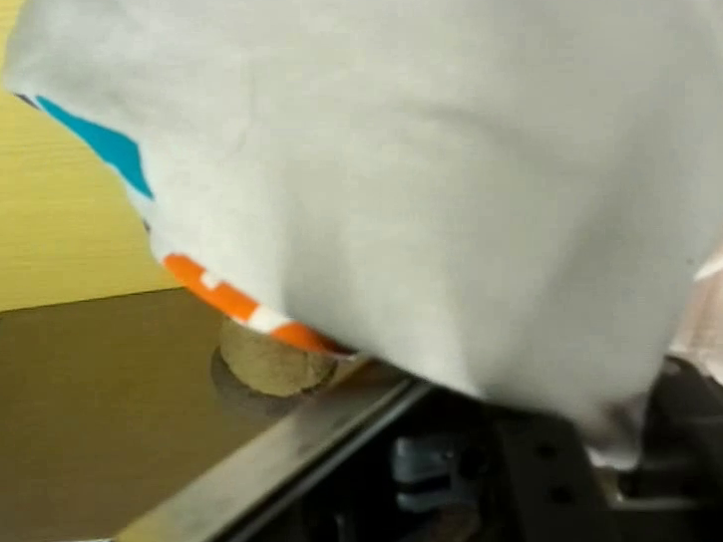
So how far away from us is point (49,316) in this picture? (Unit: metres) Format: JSON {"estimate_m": 0.717}
Depth reading at point (69,506)? (Unit: metres) Format: JSON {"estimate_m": 0.516}
please estimate depth for point (73,353)
(Unit: metres) Format: JSON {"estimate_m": 0.661}
